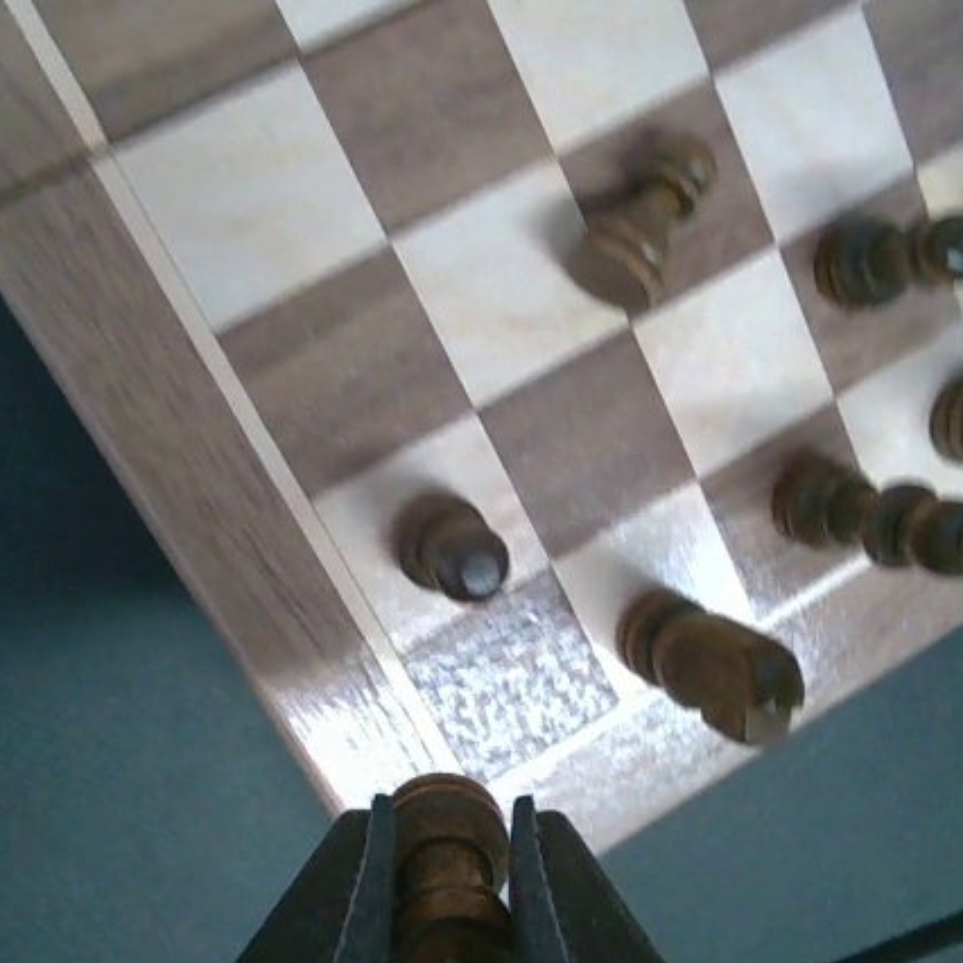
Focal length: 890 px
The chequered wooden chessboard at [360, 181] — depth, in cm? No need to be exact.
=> 14 centimetres
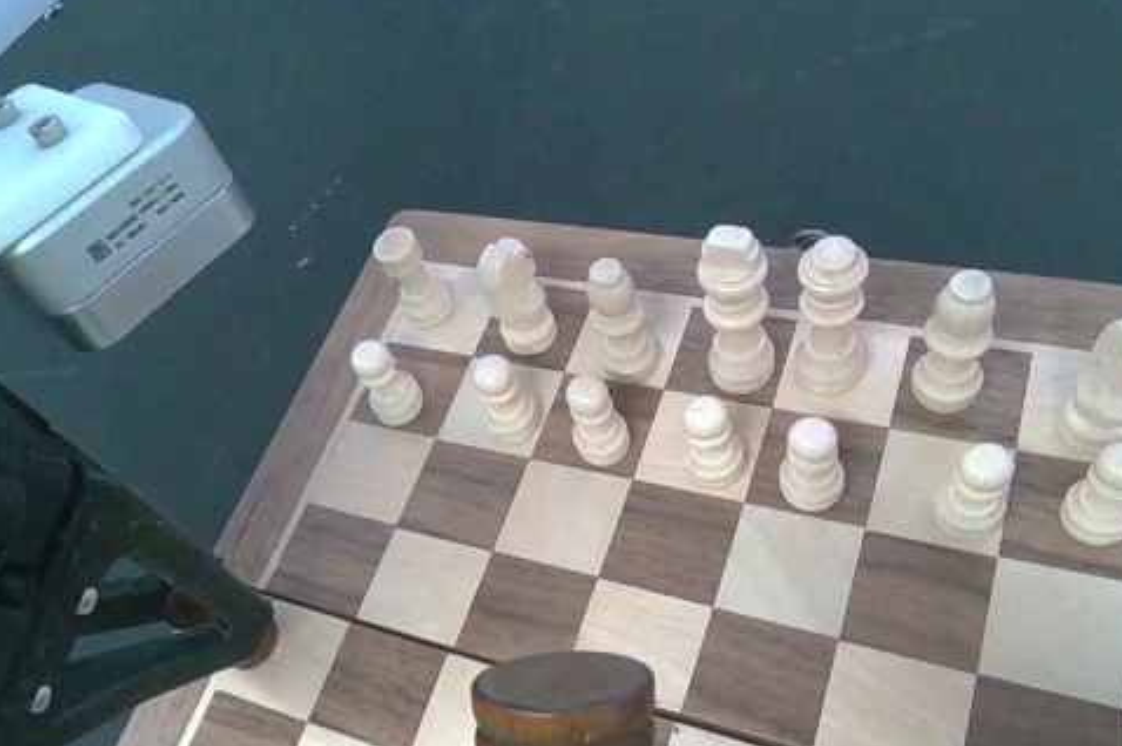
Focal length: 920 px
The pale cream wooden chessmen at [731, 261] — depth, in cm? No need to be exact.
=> 21 centimetres
